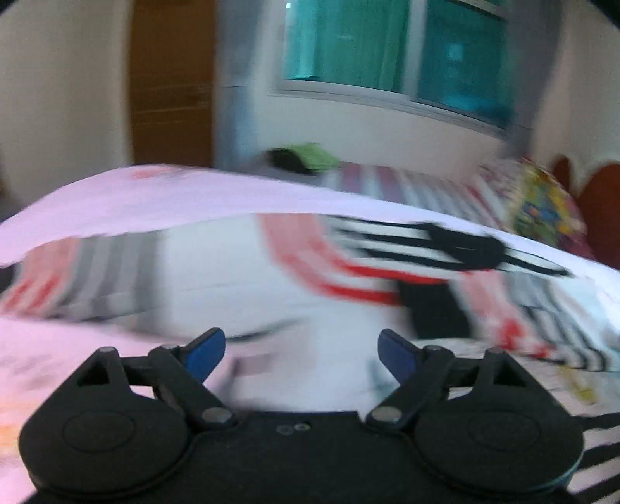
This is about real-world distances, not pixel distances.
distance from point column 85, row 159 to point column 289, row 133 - 1.48 metres
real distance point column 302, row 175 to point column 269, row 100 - 0.65 metres
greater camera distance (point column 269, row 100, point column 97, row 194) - point column 269, row 100
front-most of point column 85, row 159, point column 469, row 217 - point column 469, row 217
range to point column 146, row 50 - 1.33 metres
